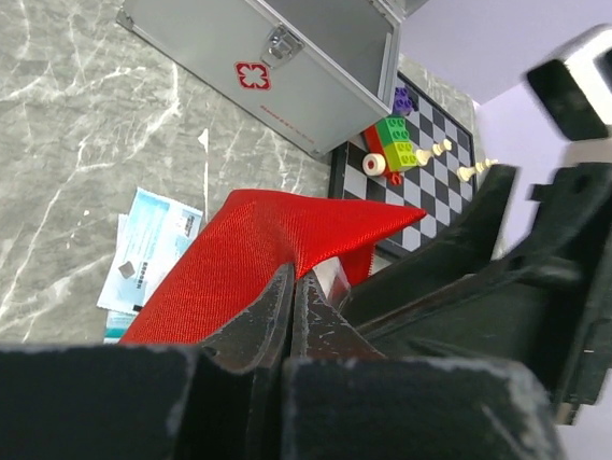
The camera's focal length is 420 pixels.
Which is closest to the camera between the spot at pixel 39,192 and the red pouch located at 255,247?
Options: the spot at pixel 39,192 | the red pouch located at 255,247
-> the red pouch located at 255,247
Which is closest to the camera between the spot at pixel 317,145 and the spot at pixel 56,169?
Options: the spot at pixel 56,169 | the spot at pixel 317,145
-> the spot at pixel 56,169
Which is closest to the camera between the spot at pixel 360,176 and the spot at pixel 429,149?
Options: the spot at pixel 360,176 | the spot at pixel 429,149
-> the spot at pixel 360,176
